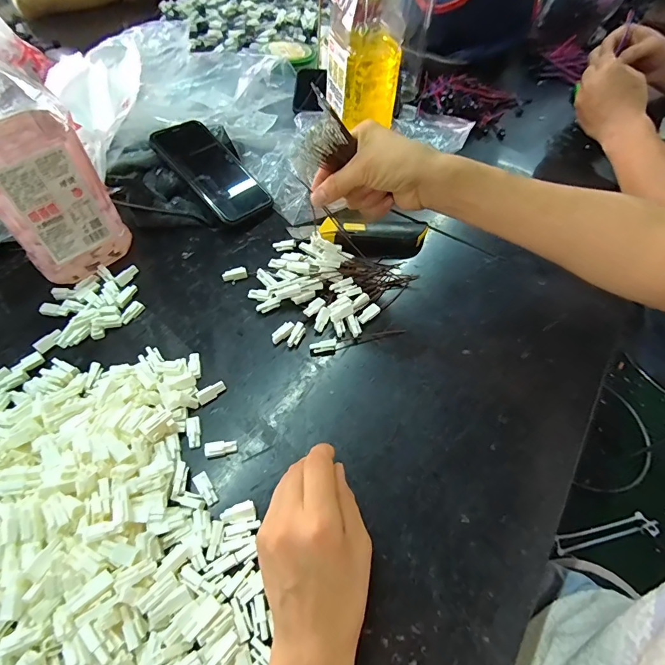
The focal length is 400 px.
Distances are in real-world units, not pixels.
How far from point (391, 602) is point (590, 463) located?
104.2cm

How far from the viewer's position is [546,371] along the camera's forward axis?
0.38m

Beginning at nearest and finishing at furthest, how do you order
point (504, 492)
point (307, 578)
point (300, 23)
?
point (307, 578), point (504, 492), point (300, 23)

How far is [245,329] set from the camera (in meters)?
0.40

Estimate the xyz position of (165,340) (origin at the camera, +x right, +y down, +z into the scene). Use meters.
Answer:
(-0.162, 0.008, 0.389)

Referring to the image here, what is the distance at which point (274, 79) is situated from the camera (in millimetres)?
679

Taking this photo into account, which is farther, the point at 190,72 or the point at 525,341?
the point at 190,72

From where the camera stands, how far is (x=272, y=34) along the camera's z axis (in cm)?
77.9

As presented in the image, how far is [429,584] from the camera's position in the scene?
28.6 centimetres

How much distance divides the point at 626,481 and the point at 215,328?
3.769 feet

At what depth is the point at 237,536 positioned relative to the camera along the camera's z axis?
29.0 cm

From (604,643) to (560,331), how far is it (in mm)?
254

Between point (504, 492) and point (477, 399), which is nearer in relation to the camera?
point (504, 492)

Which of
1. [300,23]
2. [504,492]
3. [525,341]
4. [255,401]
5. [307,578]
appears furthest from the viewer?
[300,23]

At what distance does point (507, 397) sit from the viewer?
36.8cm

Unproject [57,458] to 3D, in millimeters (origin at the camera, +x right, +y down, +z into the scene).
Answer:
(-206, 94, 299)

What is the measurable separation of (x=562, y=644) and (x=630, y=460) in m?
0.94

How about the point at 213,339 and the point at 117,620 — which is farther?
the point at 213,339

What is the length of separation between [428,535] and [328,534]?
111 mm

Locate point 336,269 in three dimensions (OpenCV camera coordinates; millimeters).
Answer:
(4, -66, 423)

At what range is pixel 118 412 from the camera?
32.1cm

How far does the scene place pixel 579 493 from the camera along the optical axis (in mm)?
1052

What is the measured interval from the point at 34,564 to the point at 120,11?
1176 millimetres
